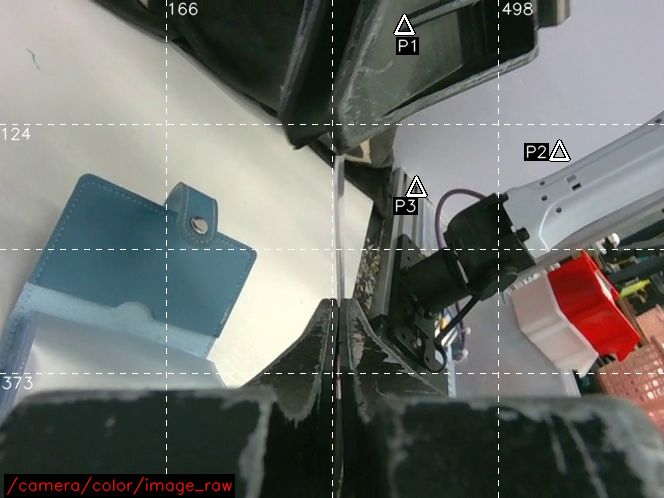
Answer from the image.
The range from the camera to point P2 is 73 centimeters.
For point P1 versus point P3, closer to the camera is point P1.
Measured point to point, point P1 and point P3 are 70 centimeters apart.
